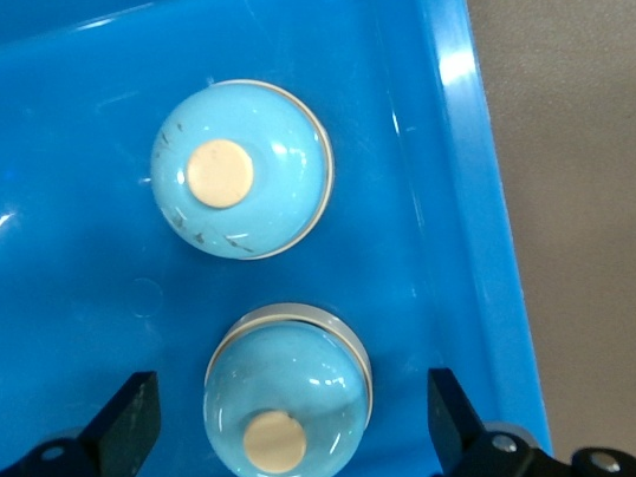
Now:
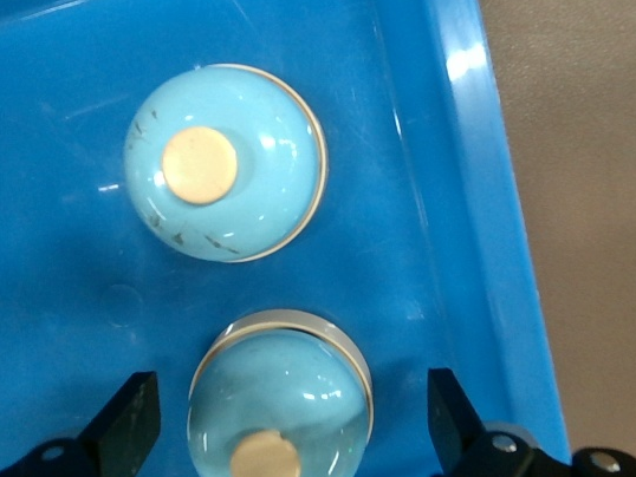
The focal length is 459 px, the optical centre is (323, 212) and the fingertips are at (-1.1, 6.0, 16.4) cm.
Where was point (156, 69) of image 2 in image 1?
[179, 81]
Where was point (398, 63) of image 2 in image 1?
[400, 78]
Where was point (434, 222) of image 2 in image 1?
[430, 223]
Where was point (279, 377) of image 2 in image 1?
[287, 364]
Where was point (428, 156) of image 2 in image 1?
[425, 163]
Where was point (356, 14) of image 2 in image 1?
[362, 36]
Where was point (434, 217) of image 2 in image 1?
[430, 219]
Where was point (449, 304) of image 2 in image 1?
[443, 299]
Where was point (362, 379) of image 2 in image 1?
[362, 367]
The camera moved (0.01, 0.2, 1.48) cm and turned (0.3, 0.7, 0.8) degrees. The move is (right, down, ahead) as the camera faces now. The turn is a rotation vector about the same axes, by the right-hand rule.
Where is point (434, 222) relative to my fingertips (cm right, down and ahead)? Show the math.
Match in image 1: (430, 223)
Lens distortion: small
Corrected for the turn = (430, 223) rotated by (-0.3, -0.7, -0.8) degrees = (424, 224)
Disparity in x = 424 - 434 = -10 px
Pixels from centre = 424 - 323 = 101 px
Depth = (focal length * move right - pixels from centre * move ahead) / disparity = (459 * 0.01 - 101 * 1.48) / (-10) = (4.59 - 149.48) / (-10) = -144.89 / (-10) = 14.5 cm
Right of the camera = (x - centre x) * depth / focal length = (434 - 323) * 14.5 / 459 = 3.5 cm
Down from the camera = (y - centre y) * depth / focal length = (222 - 212) * 14.5 / 459 = 0.3 cm
From the fingertips = (right, down, depth) - fingertips = (3.5, 0.3, 14.5) - (-1.1, 6.0, 16.4) = (4.6, -5.7, -1.9) cm
Is that point where the fingertips would close? no
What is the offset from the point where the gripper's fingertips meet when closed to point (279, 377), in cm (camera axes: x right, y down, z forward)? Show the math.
Match in image 1: (287, 364)
Lens distortion: small
Corrected for the turn = (287, 364) rotated by (-0.3, -0.7, -0.8) degrees = (283, 367)
Disparity in y = 367 - 377 = -10 px
Pixels from centre = 367 - 212 = 155 px
Depth = (focal length * move down - pixels from centre * move ahead) / disparity = (459 * 0.2 - 155 * 1.48) / (-10) = (91.8 - 229.4) / (-10) = -137.6 / (-10) = 13.8 cm
Right of the camera = (x - centre x) * depth / focal length = (279 - 323) * 13.8 / 459 = -1.3 cm
Down from the camera = (y - centre y) * depth / focal length = (377 - 212) * 13.8 / 459 = 5.0 cm
From the fingertips = (right, down, depth) - fingertips = (-1.3, 5.0, 13.8) - (-1.1, 6.0, 16.4) = (-0.2, -1.0, -2.6) cm
Is that point where the fingertips would close? maybe
